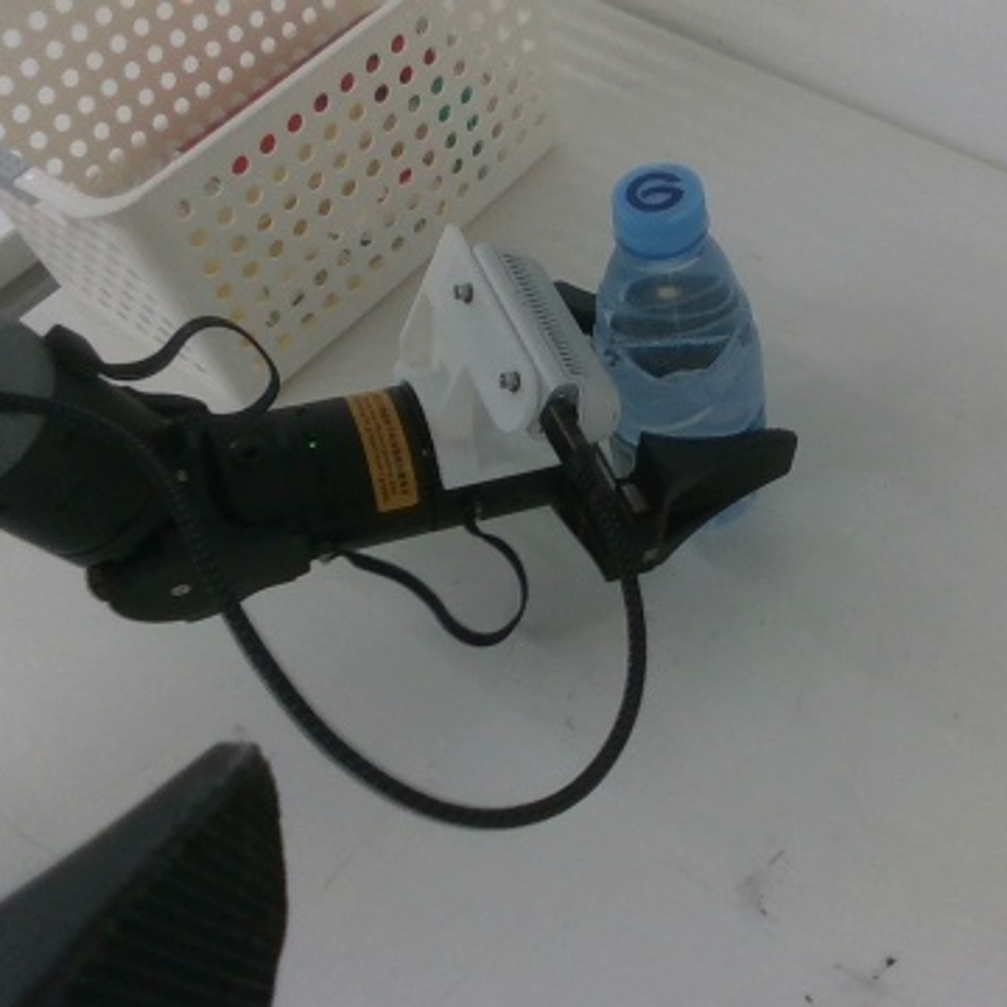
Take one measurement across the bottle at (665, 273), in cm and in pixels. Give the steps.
Actual size ~ 10.1 cm
Opposite edges: (649, 165), (691, 436)
Size in the image = sqrt((691 - 649)**2 + (436 - 165)**2) = 274 px
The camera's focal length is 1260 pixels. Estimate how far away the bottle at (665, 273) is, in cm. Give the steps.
Depth = focal length * actual size / size in the image = 1260 * 10.1 / 274 = 46.4 cm
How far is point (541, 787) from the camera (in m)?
0.48
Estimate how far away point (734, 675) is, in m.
0.49
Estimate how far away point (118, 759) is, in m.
0.50
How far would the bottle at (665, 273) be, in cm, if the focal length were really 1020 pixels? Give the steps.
Depth = focal length * actual size / size in the image = 1020 * 10.1 / 274 = 37.6 cm
